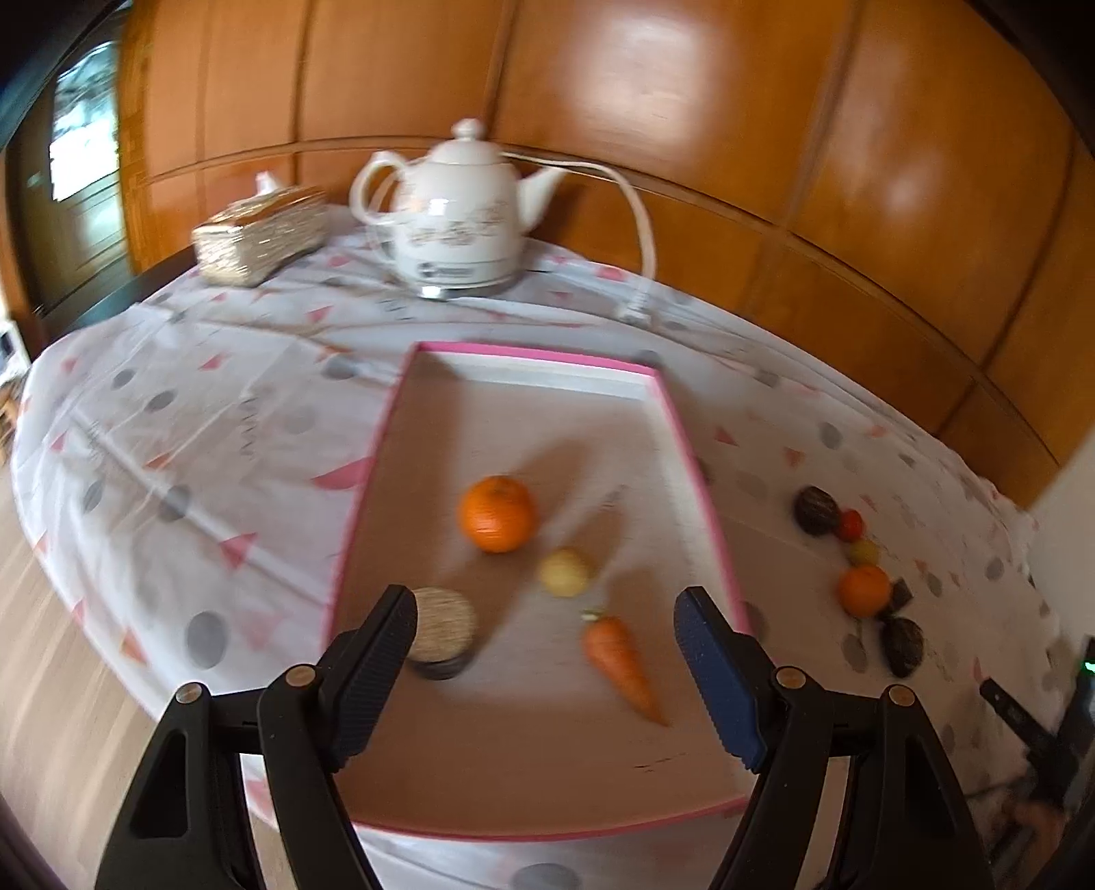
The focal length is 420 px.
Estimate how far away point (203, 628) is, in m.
0.154
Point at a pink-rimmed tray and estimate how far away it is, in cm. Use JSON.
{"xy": [683, 454], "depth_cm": 26.1}
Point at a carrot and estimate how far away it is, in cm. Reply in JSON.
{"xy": [620, 661], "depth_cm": 17.2}
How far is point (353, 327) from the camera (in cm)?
34.0
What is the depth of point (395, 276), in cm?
42.6
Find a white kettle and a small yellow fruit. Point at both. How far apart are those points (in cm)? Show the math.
White kettle: pixel (465, 220), depth ≈ 35.3 cm
Small yellow fruit: pixel (562, 574), depth ≈ 19.6 cm
Gap across the image ≈ 31.0 cm
Depth gap = 35.3 − 19.6 = 15.7 cm
Straight-line distance = √(gap across the image² + depth gap²) = √(31.0² + 15.7²) = 34.7 cm
